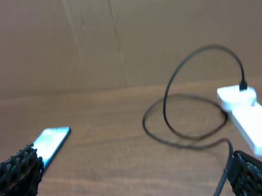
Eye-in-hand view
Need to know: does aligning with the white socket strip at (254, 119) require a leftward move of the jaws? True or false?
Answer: False
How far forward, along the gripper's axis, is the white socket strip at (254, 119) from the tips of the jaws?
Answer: 0.221 m
